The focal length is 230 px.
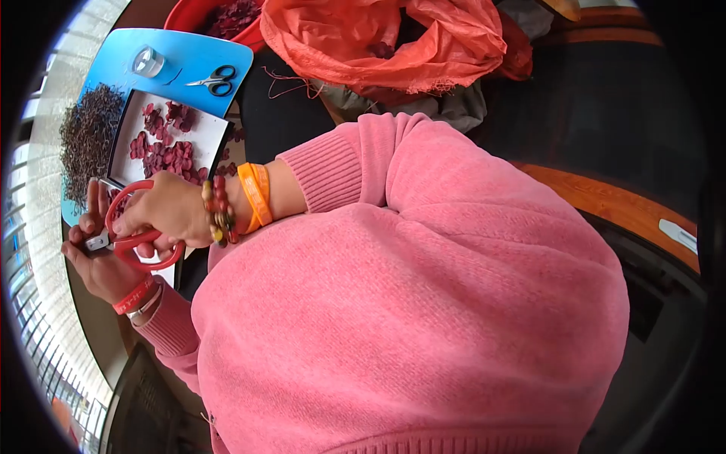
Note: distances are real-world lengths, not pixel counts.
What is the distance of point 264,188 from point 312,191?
4.0 cm

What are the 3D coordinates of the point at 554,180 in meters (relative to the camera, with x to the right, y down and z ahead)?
(0.592, -0.152, 0.512)

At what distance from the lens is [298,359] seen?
10.9 cm

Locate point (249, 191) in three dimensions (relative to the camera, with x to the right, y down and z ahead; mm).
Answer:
(-89, -31, 168)

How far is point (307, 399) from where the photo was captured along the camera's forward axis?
0.356ft

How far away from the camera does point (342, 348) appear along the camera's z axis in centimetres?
10.1

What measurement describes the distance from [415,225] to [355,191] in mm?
101

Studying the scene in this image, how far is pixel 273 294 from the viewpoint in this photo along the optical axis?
0.385 ft

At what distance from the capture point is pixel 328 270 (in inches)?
4.26

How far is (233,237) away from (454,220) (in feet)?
0.56

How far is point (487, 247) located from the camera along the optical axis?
108mm

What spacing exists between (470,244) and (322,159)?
0.14 meters

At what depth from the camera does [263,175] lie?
0.578ft

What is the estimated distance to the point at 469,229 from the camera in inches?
4.56

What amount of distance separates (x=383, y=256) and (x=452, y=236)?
0.157ft

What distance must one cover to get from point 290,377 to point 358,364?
2.12 inches

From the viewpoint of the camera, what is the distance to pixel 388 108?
62.6 cm

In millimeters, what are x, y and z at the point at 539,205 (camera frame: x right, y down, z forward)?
(100, -14, 101)
